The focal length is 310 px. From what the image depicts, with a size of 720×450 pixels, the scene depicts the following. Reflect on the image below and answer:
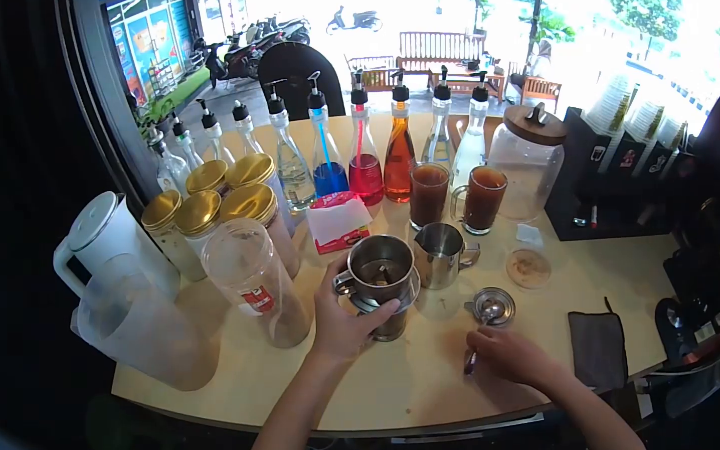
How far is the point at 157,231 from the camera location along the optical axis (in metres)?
0.456

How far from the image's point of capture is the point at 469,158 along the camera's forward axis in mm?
578

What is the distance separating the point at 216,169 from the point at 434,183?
44.6cm

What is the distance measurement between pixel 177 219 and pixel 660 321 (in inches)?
39.17

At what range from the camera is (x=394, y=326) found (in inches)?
17.08

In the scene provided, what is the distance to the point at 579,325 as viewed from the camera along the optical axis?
0.410 m

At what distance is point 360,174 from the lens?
0.602m

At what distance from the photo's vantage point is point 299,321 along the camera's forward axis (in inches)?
17.91

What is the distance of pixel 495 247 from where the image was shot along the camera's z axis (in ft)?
1.807

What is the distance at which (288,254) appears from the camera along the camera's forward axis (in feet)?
1.702

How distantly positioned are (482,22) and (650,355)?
31.595 feet

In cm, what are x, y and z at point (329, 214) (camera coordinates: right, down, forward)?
(-5.4, -1.9, 54.4)

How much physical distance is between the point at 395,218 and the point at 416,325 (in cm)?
23.7

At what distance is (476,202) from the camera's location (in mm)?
536

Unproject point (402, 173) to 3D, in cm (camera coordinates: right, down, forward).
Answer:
(8.2, -10.3, 60.1)

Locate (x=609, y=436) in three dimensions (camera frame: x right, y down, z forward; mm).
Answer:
(293, 252, 209)

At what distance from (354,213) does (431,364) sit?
0.932ft
